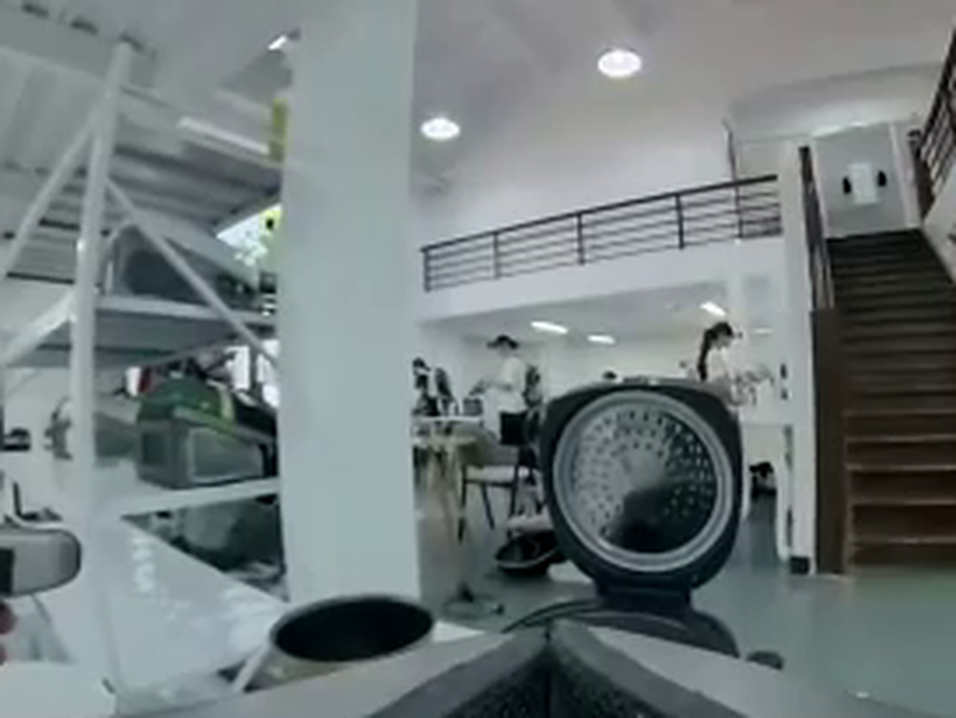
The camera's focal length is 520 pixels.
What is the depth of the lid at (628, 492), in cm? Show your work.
Actual size ≈ 24.7 cm
Opposite edges: (544, 492), (737, 492)
Size in the image = 737 − 544 = 193 px
Distance from the camera = focal length × actual size ÷ size in the image = 520 × 24.7 ÷ 193 = 66.5 cm
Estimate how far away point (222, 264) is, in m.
1.184
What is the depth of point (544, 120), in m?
6.647
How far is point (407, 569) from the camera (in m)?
1.263
